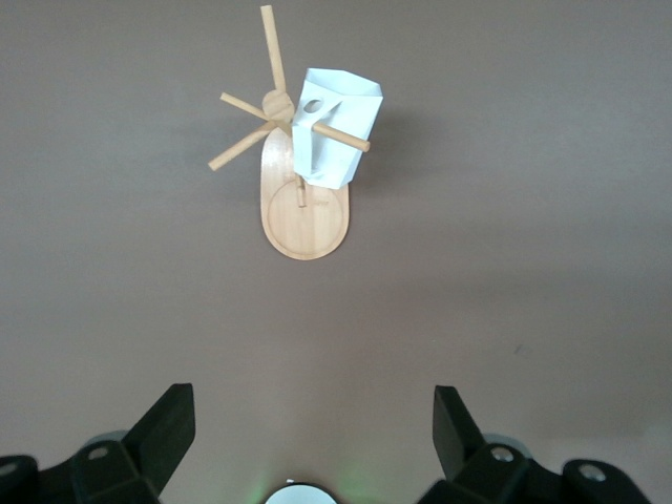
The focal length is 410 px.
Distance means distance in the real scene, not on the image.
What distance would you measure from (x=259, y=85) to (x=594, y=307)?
2.146 feet

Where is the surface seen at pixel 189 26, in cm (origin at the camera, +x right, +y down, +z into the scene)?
(-22.3, -34.3, 60.1)

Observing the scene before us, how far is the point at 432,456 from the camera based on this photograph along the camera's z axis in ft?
2.403

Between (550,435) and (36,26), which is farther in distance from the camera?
(550,435)

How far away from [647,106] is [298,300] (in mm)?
626

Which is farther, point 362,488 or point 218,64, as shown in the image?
point 362,488

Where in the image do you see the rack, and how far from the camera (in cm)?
[305,218], 64.4 cm

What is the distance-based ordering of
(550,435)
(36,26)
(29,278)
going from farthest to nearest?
1. (550,435)
2. (29,278)
3. (36,26)

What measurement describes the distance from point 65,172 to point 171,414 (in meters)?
0.660

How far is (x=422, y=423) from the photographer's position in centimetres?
72.0

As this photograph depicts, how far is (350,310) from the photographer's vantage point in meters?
0.681

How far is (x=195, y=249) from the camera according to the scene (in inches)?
26.05

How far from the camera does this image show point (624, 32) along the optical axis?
605mm

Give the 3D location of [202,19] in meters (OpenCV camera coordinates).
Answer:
(-0.204, -0.352, 0.599)

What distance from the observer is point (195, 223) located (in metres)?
0.654

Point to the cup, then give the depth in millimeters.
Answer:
(332, 162), 419 millimeters

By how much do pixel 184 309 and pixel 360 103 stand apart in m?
0.473

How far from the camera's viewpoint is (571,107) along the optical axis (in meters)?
0.624

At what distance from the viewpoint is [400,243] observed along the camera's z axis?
660 mm
